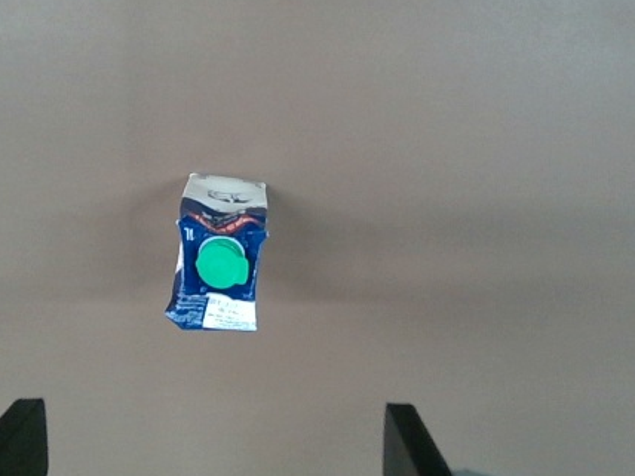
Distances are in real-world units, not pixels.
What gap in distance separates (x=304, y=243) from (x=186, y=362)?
0.18 m

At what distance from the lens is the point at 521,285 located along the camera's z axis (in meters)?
0.62

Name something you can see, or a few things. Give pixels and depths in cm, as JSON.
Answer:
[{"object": "carton", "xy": [218, 272], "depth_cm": 38.0}]

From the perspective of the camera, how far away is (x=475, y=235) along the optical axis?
0.60 meters

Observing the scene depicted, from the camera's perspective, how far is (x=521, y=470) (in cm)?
68.9

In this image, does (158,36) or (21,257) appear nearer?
(158,36)

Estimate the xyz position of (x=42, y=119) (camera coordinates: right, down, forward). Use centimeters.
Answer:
(-26.1, -11.3, 51.6)

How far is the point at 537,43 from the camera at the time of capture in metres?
0.56

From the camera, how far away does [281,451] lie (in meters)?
0.65

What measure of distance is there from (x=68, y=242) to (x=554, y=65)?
1.650 ft

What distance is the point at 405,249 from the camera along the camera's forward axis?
597mm

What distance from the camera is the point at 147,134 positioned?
1.747 ft

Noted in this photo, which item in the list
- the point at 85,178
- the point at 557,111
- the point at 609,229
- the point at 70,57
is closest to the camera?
the point at 70,57

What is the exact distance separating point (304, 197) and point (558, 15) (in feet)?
0.96

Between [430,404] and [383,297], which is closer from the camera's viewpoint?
[383,297]

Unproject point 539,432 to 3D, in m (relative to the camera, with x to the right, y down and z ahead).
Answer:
(0.246, 0.216, 0.677)

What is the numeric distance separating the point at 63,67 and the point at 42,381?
0.33 m

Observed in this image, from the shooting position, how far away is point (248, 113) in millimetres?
540
